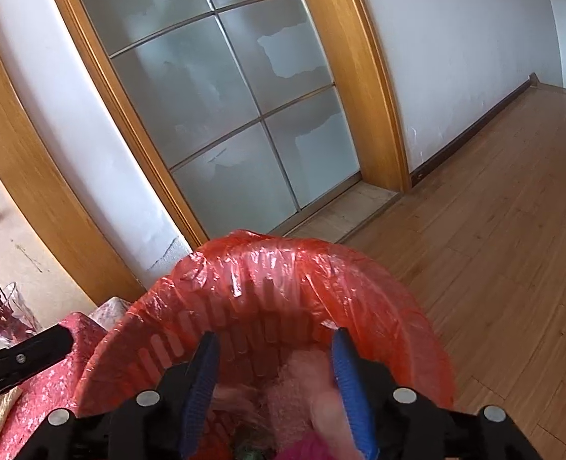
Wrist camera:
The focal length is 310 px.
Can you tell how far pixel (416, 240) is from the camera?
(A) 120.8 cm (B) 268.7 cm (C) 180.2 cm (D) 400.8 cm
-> A
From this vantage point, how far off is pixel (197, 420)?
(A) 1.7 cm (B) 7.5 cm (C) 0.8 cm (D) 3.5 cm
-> B
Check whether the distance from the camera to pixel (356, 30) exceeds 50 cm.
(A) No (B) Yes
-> B
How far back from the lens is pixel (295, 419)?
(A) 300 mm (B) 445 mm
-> A
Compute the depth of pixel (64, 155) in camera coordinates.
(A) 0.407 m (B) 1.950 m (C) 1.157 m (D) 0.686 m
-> D
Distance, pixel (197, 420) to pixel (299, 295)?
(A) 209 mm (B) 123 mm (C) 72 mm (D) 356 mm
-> A
